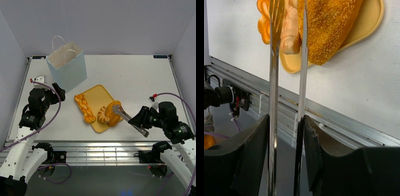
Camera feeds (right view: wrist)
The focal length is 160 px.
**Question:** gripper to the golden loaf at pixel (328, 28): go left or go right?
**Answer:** right

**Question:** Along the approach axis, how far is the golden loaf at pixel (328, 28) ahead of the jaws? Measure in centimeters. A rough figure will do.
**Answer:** 13 centimeters

